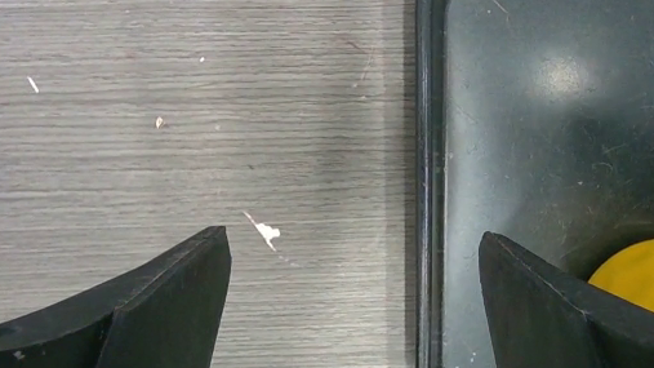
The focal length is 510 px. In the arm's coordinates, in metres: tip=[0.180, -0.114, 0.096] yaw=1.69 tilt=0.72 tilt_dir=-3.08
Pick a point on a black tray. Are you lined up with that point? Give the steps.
Black tray: pixel (596, 39)
Spot straight below the gripper: (344, 190)
Error right in the picture ≈ 0.111 m
Error up in the picture ≈ 0.069 m
Picture right, in the arm's axes = (cos(yaw), sin(yaw)) = (cos(1.69), sin(1.69)) = (-0.119, 0.993)
Picture up, in the arm's axes = (-sin(yaw), cos(yaw)) = (-0.993, -0.119)
Move = error right × picture right + error up × picture up = 0.111 × (-0.119, 0.993) + 0.069 × (-0.993, -0.119) = (-0.082, 0.102) m
Target = tip + move = (0.180, -0.114) + (-0.082, 0.102) = (0.098, -0.012) m
Length of the move = √((-0.082)² + 0.102²) = 0.131 m
Lined up (within 0.02 m)? 0.131 ≥ 0.02, so no
